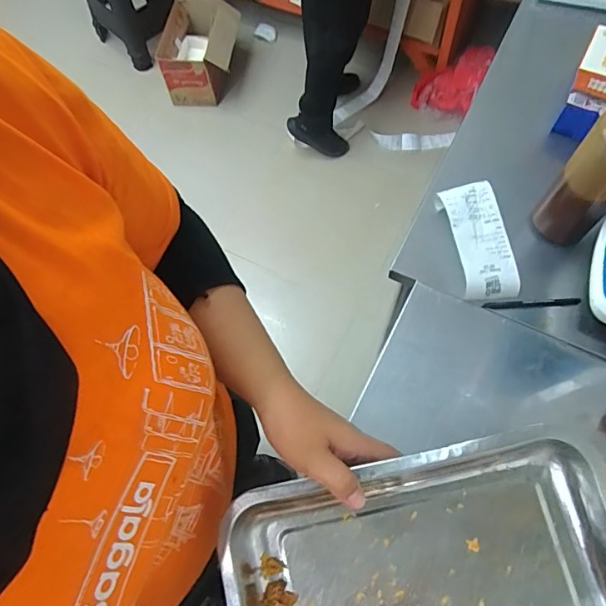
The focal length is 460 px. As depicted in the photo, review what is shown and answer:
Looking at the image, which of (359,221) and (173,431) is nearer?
(173,431)

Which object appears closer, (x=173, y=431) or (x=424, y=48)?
(x=173, y=431)

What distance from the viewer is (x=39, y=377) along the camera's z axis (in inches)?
9.02

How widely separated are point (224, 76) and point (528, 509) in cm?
176.9

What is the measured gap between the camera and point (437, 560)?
383 mm

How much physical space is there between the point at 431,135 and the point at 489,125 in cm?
89.9

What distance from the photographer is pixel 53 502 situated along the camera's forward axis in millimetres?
237

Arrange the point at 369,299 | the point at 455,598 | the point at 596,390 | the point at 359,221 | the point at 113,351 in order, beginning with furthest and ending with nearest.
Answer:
the point at 359,221 → the point at 369,299 → the point at 596,390 → the point at 455,598 → the point at 113,351

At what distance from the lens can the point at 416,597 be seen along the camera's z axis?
379mm

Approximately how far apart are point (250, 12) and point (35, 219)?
6.304ft

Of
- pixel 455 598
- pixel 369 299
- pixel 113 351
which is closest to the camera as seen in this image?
pixel 113 351

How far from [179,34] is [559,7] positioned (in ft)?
4.67

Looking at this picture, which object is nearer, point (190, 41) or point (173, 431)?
point (173, 431)

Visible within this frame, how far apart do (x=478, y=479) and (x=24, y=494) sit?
0.33 meters

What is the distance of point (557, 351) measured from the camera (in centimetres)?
64.0

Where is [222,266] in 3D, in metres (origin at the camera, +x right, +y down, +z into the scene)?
(-0.085, -0.038, 0.491)

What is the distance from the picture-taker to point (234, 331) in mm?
428

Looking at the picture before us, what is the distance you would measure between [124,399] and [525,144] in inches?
32.67

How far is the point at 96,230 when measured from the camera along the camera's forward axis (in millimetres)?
270

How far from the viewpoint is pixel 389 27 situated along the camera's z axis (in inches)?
66.40

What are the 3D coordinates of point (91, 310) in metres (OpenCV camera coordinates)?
(-0.121, 0.005, 0.264)

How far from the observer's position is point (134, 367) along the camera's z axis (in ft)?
0.95

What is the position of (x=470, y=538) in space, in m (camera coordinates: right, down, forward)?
(0.138, 0.194, 0.380)
